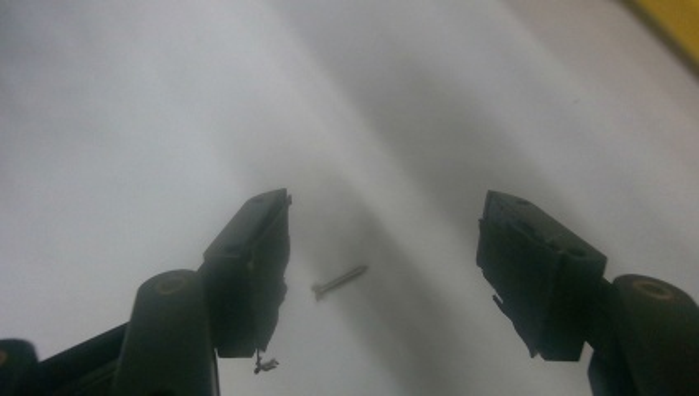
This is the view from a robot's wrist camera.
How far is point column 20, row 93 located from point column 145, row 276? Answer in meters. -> ~0.100 m
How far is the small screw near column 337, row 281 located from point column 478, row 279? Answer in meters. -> ~0.058 m
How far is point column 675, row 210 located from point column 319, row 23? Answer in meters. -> ~0.172 m
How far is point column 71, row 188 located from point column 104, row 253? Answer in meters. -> ~0.032 m
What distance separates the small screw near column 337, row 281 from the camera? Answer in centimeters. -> ~14.7 cm
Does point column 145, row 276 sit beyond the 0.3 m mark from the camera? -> no
